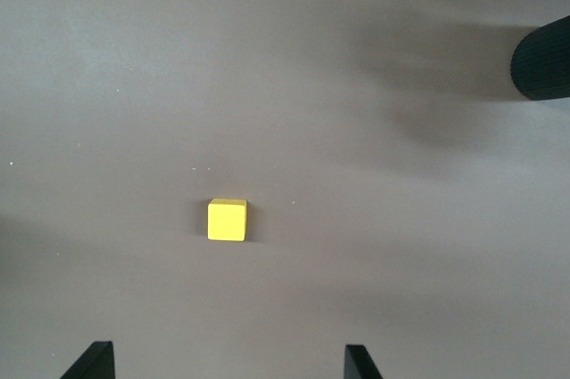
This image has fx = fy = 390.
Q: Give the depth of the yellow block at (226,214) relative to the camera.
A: Estimated at 52 cm.
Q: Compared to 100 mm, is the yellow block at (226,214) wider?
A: nope
